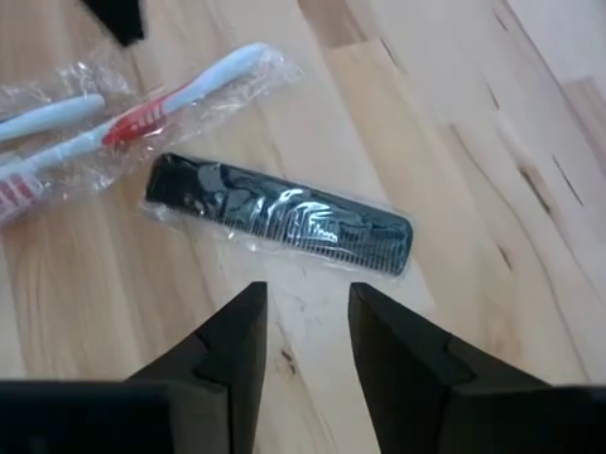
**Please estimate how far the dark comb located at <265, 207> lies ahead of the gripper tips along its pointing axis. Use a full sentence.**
Moving straight along its axis, the tool tip reaches the level of the dark comb located at <265, 207> after 9.0 centimetres.

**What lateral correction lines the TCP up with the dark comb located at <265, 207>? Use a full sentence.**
The lateral offset of the dark comb located at <265, 207> from the gripper fingertips is 1.3 centimetres left.

